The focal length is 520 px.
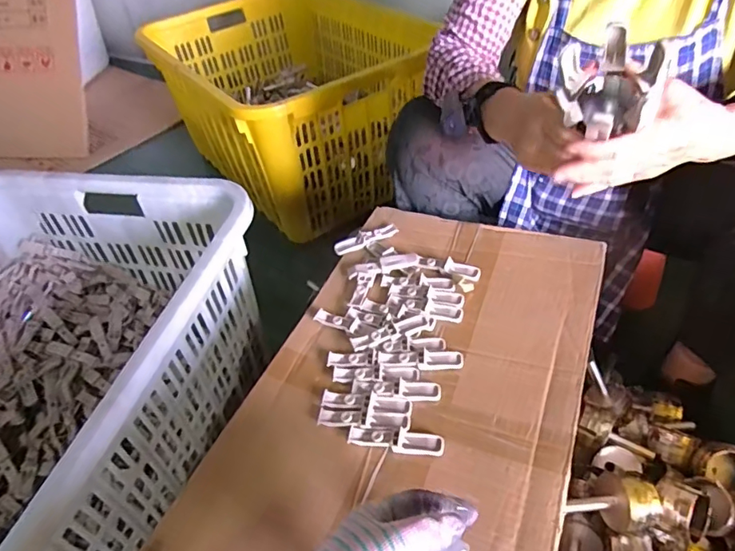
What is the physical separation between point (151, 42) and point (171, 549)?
148.5 centimetres

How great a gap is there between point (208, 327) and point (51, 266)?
479 millimetres

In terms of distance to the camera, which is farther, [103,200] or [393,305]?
[103,200]

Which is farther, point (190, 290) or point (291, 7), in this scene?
point (291, 7)

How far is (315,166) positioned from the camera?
3.986 feet

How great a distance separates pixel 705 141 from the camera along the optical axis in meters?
0.510

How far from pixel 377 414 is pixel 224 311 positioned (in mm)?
351

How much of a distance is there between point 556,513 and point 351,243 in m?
0.451

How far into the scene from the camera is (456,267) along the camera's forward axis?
0.706m

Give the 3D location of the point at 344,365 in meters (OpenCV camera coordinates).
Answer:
(-0.027, 0.107, 0.613)

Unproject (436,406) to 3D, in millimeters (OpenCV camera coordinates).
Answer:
(76, 145, 567)

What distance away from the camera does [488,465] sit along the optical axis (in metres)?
0.509

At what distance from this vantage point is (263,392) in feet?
1.969

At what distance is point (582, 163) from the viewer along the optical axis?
1.656ft

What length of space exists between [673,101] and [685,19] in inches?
8.92

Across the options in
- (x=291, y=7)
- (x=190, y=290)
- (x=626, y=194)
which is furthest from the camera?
(x=291, y=7)

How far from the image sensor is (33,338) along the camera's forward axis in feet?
3.162

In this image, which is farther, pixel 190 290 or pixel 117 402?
pixel 190 290

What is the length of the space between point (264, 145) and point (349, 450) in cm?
78.3

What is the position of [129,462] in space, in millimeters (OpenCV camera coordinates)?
(-280, 221, 614)

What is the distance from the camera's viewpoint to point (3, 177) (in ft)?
3.177

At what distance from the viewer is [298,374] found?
0.622m

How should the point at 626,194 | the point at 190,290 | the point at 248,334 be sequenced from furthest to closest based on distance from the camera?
the point at 248,334 → the point at 626,194 → the point at 190,290
